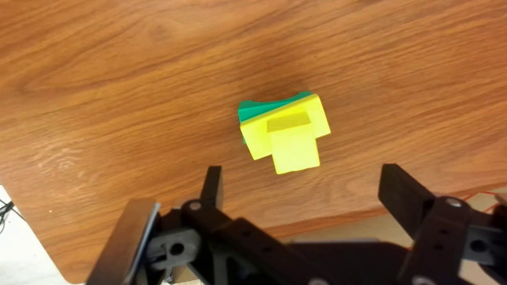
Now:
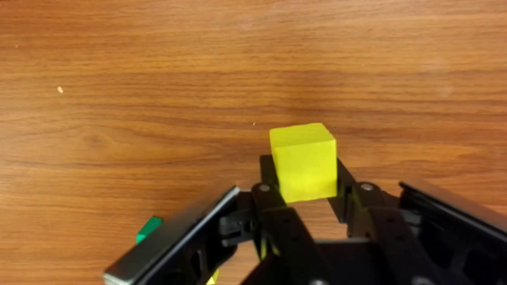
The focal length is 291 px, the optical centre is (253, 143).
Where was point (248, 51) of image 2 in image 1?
out of view
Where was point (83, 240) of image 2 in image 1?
[174, 154]
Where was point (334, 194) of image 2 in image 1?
on the gripper
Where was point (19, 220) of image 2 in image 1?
[101, 154]
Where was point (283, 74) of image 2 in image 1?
out of view
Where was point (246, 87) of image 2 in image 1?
out of view
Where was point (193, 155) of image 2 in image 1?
[271, 12]
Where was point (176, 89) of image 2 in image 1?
out of view
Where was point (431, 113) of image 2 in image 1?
out of view
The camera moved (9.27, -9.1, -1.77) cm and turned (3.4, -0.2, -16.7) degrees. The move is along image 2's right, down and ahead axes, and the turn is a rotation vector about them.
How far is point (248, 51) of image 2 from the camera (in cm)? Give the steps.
Same point in image 1: out of view, so can't triangulate
Estimated depth ≈ 22.3 cm
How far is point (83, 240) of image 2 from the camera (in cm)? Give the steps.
Same point in image 1: (174, 154)
Lens distortion: small
With the camera's turn undone = (174, 154) rotated by (-3.4, 0.2, 16.7) degrees = (173, 148)
Shift in y = 148 - 240 = -92 px
Pixels from centre = 148 - 143 = 5 px
Depth = (focal length × move down - pixels from centre × move ahead) / shift = (291 × (-9.1) - 5 × (-1.77)) / (-92) = (-2648.1 - (-8.85)) / (-92) = -2639.25 / (-92) = 28.7 cm
